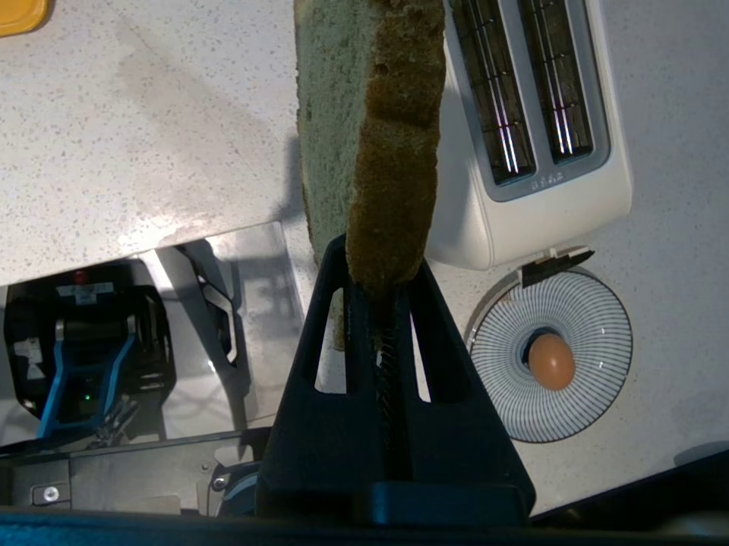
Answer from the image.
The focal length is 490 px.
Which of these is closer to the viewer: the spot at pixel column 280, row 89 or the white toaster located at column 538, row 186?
the white toaster located at column 538, row 186

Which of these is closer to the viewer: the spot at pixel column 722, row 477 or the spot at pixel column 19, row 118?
the spot at pixel column 19, row 118

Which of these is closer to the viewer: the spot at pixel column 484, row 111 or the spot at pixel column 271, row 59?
the spot at pixel column 484, row 111

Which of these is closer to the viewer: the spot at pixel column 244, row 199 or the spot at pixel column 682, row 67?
the spot at pixel column 244, row 199

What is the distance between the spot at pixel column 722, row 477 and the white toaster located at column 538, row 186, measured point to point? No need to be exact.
~50 centimeters

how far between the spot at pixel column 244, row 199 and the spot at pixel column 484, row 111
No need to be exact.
~22 centimeters

